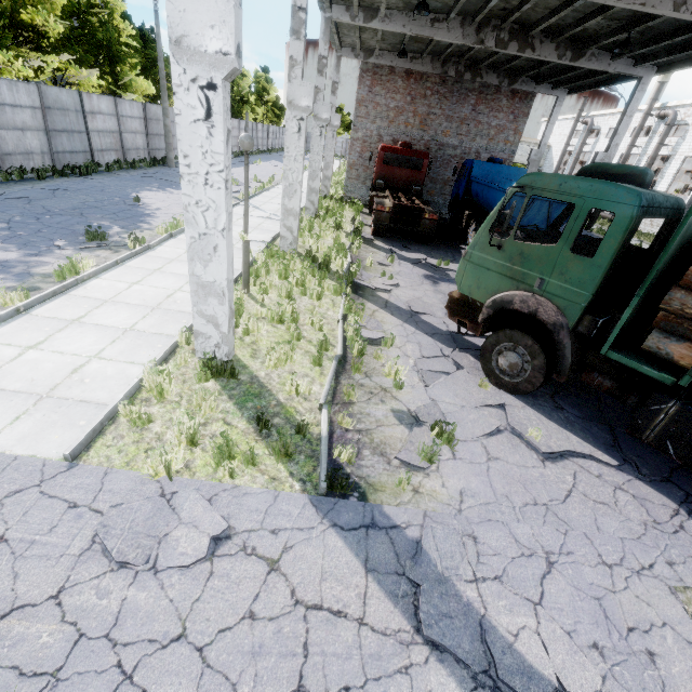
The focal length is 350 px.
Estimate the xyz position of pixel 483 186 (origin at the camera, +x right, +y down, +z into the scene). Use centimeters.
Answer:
(656, -758, 1645)

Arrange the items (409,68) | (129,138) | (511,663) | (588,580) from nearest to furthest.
(511,663) < (588,580) < (409,68) < (129,138)

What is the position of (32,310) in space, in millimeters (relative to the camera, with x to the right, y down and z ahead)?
(-6001, -674, 6633)

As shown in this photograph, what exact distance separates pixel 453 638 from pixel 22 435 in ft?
17.4

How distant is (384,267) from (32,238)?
1050 centimetres

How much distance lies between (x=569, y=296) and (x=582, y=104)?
191ft

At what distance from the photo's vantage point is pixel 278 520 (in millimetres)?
3820

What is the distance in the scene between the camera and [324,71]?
14359 mm

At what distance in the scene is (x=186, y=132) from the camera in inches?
174

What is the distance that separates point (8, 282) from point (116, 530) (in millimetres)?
7137

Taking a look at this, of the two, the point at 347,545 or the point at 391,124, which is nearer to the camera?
the point at 347,545

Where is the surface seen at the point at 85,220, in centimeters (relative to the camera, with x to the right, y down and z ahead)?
(-892, -432, 1187)

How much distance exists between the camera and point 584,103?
4559 cm

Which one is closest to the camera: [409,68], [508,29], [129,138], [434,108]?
[508,29]

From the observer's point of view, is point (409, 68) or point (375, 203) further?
point (409, 68)

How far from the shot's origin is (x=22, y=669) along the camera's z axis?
2.56 meters

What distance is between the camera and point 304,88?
9.80 meters

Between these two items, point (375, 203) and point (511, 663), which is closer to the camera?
point (511, 663)

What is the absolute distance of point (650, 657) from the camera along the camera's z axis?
323cm

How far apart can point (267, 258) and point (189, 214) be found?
6348 mm

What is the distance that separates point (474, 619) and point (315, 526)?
1.76 metres

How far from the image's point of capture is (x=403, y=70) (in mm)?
20328

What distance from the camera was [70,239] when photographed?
10039 millimetres
